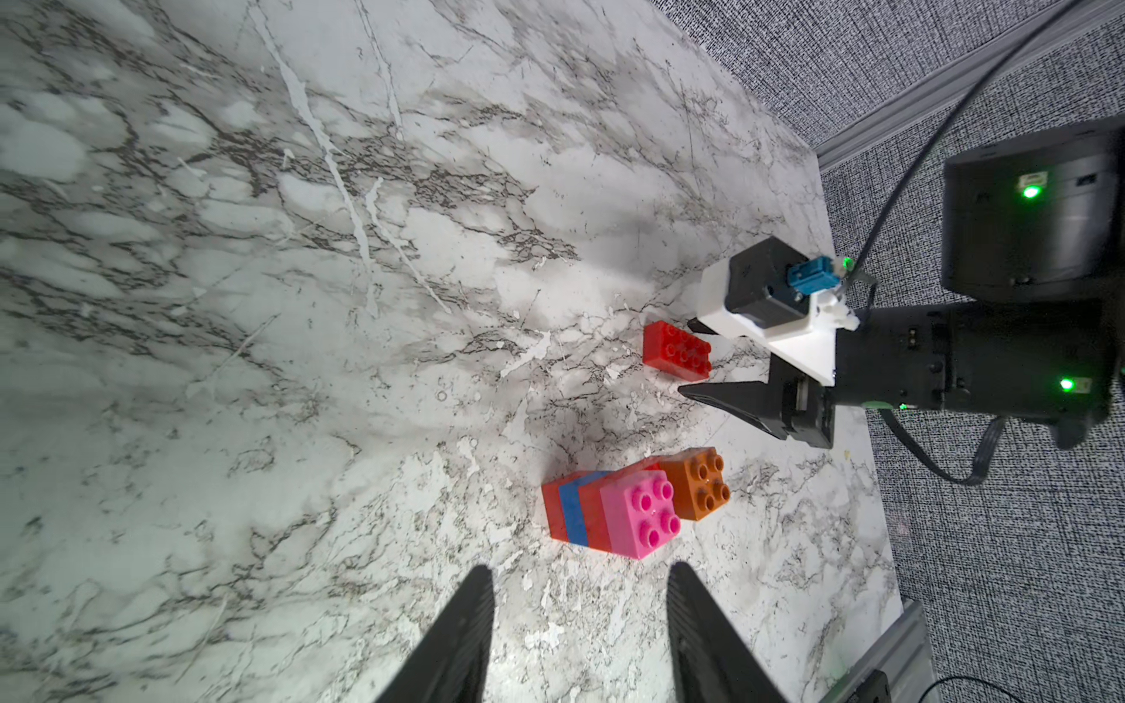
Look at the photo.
Q1. Any idea how wide the pink brick is? Use a full sentence.
A1. Measured across, the pink brick comes to 35 millimeters.

Q2. Depth to the pink brick, please. Use a full sentence.
A2. The pink brick lies at roughly 187 millimeters from the camera.

